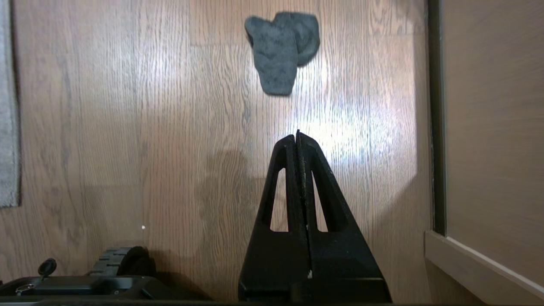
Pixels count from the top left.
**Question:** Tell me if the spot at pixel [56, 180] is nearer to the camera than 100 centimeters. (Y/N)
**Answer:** Y

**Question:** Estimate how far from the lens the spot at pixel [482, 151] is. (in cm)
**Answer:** 42.9 centimeters

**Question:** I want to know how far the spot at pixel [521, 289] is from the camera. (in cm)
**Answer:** 34.5 centimeters

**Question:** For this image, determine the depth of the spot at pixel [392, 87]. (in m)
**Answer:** 0.597 meters

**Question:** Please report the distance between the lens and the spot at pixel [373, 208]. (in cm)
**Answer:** 60.3 centimeters

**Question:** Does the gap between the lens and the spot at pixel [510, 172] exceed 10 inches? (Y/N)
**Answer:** Y

